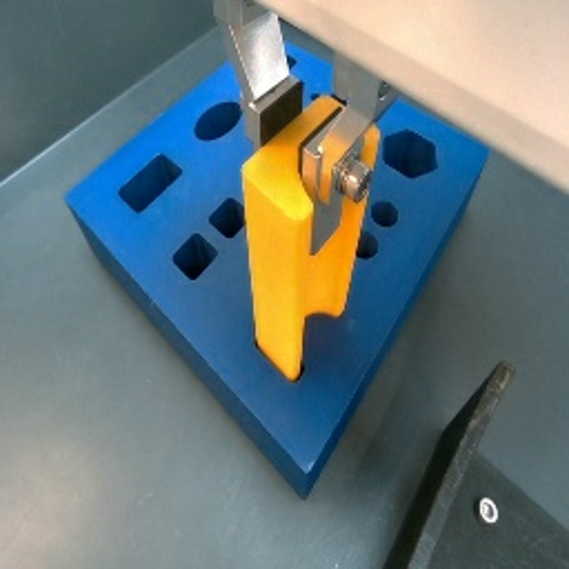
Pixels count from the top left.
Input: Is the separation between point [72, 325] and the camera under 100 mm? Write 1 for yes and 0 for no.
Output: 0
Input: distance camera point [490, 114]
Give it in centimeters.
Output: Somewhere near 6.4 cm.
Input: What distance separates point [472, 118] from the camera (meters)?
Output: 0.067 m from the camera.
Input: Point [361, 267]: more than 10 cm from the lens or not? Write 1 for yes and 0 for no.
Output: 1
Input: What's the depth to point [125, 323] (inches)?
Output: Its depth is about 10.5 in.
